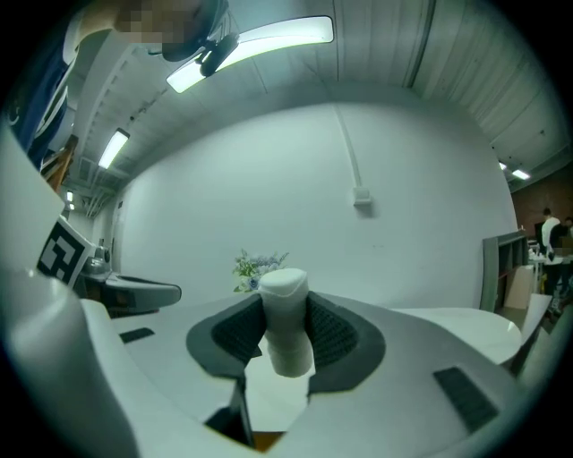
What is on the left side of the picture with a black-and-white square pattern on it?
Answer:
It is a printed square marker, like the tags used for camera tracking.
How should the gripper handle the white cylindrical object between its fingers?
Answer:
Keep a gentle, steady grip around its sides and hold it upright so it doesn't slip.
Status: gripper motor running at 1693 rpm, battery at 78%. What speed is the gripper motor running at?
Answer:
1693 rpm
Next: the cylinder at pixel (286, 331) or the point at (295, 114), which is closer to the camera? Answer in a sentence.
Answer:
Of the cylinder at pixel (286, 331) and the point at (295, 114), nearest the camera position is the cylinder at pixel (286, 331).
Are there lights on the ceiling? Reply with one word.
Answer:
Yes
